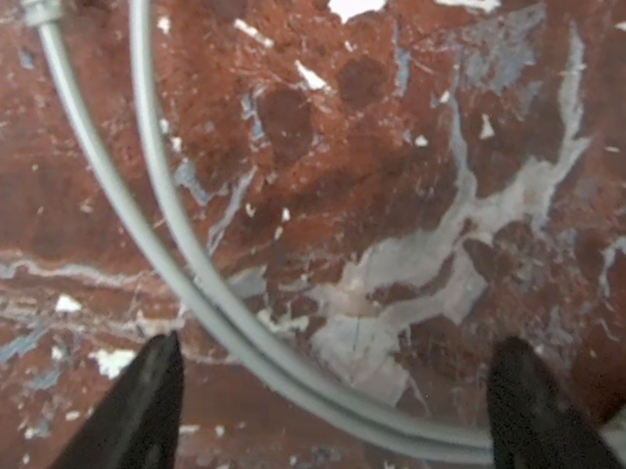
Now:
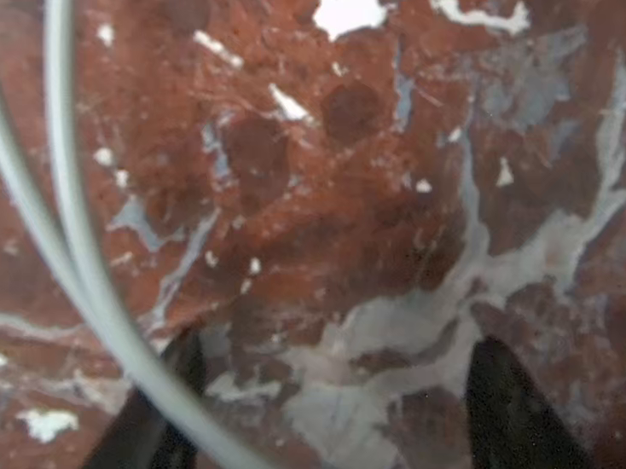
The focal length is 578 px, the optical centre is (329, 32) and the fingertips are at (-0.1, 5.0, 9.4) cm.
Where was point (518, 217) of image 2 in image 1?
[499, 165]
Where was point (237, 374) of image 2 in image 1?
[272, 311]
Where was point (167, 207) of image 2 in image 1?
[213, 167]
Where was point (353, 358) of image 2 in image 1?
[369, 292]
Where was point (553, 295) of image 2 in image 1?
[531, 231]
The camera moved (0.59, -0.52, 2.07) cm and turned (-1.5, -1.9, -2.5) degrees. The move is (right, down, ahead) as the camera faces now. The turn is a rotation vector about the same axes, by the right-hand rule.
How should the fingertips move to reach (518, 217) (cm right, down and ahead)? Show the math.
Match in image 1: (499, 165)
Lens distortion: small
Without the rotation = (499, 165) rotated by (1.5, 1.9, 2.5) degrees = (513, 158)
Parallax in y = 158 - 217 = -59 px
Pixels from centre = 158 - 32 = 126 px
Depth = (focal length × move down - pixels from centre × move ahead) / parallax = (578 × (-0.52) - 126 × 2.07) / (-59) = (-300.56 - 260.82) / (-59) = -561.38 / (-59) = 9.5 cm
Right of the camera ≈ 3.1 cm
Down from the camera ≈ 2.9 cm
From the fingertips = (right, down, depth) - fingertips = (3.1, 2.9, 9.5) - (-0.1, 5.0, 9.4) = (3.2, -2.1, 0.1) cm
Between the fingers? no
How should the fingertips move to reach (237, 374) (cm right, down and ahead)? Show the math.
Match in image 1: (272, 311)
Lens distortion: small
Without the rotation = (272, 311) rotated by (1.5, 1.9, 2.5) degrees = (280, 289)
Parallax in y = 289 - 374 = -85 px
Pixels from centre = 289 - 32 = 257 px
Depth = (focal length × move down - pixels from centre × move ahead) / parallax = (578 × (-0.52) - 257 × 2.07) / (-85) = (-300.56 - 531.99) / (-85) = -832.55 / (-85) = 9.8 cm
Right of the camera ≈ -1.5 cm
Down from the camera ≈ 5.4 cm
From the fingertips = (right, down, depth) - fingertips = (-1.5, 5.4, 9.8) - (-0.1, 5.0, 9.4) = (-1.4, 0.4, 0.4) cm
Between the fingers? yes
